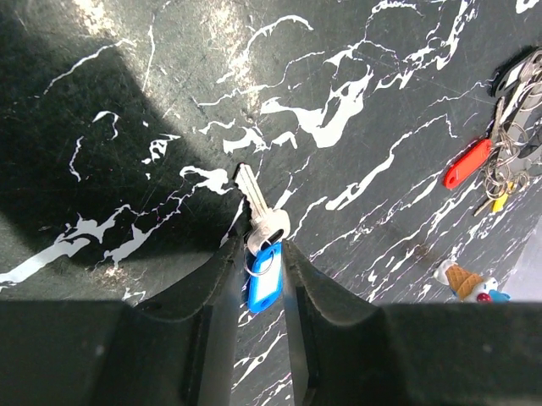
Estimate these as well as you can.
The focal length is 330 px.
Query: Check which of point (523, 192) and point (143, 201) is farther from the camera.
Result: Point (523, 192)
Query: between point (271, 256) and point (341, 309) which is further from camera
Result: Point (271, 256)
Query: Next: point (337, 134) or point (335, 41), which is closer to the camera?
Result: Point (335, 41)
